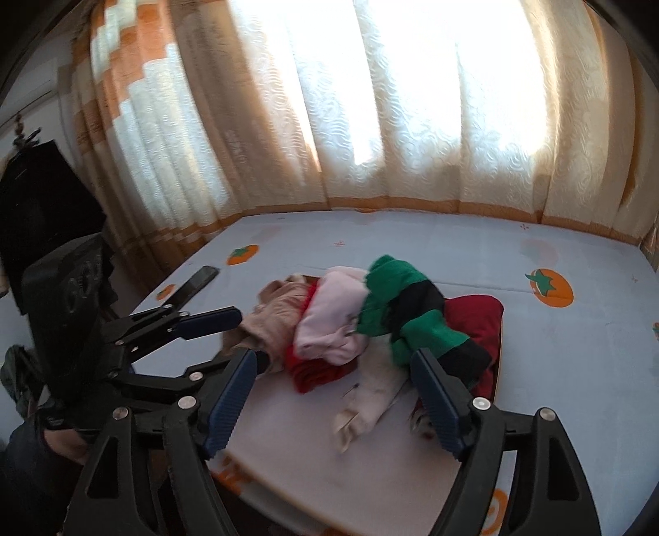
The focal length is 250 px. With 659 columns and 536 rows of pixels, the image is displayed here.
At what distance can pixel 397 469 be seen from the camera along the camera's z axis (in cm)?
16.7

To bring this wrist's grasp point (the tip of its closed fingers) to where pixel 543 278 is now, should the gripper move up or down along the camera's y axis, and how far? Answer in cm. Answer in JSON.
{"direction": "up", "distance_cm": 4.2}

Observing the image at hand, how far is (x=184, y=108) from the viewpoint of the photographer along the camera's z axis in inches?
22.42

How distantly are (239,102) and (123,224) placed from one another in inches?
51.24

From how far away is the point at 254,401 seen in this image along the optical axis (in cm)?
25.4

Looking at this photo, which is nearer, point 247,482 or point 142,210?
point 247,482

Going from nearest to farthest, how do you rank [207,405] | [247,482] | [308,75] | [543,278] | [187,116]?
[207,405], [247,482], [543,278], [308,75], [187,116]

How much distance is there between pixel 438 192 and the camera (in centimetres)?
47.7

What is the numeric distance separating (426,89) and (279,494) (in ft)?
1.99

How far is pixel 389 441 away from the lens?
0.622 ft

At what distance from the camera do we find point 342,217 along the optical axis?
0.56 metres

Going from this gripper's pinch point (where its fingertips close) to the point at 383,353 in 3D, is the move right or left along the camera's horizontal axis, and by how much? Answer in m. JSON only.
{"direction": "right", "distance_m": 0.047}

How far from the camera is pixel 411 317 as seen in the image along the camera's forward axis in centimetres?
19.8

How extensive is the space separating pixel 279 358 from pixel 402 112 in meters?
0.46

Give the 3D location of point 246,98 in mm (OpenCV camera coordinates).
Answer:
(-210, -454, 478)

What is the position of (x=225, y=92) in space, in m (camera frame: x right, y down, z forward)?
(-0.275, -0.494, 0.477)

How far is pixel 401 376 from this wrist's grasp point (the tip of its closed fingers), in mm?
122

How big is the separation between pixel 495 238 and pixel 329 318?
327 mm

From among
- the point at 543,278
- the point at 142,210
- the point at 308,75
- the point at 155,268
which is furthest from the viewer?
the point at 155,268

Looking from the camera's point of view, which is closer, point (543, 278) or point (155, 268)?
point (543, 278)

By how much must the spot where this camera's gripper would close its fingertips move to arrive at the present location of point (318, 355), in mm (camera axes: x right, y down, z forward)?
(-13, 33, 107)

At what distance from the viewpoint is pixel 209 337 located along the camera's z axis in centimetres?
35.7

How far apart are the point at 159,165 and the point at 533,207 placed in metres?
1.19

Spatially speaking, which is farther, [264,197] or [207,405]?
[264,197]

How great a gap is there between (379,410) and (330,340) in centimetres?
8.1

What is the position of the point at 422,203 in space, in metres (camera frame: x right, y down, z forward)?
(0.198, -0.173, 0.510)

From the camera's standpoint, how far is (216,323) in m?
0.16
